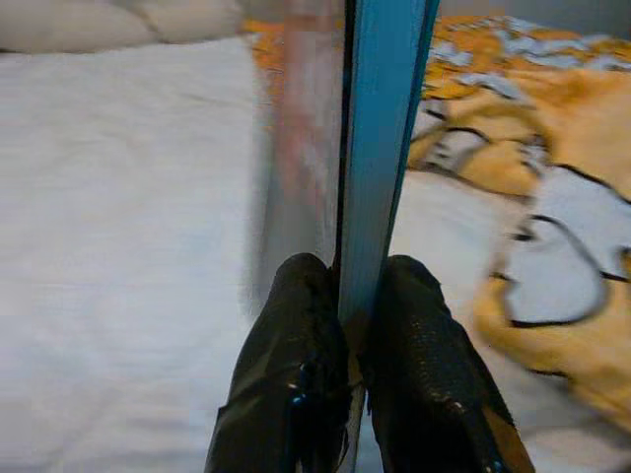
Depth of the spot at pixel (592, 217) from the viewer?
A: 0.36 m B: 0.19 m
A
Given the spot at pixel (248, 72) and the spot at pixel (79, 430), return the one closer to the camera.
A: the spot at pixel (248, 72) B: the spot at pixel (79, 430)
B
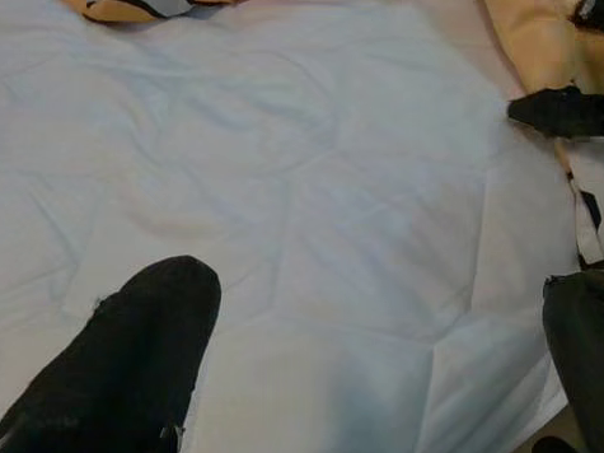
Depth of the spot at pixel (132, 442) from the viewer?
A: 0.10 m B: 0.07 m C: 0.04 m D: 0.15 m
B
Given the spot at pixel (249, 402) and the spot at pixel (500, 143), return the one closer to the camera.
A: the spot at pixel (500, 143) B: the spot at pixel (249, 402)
B
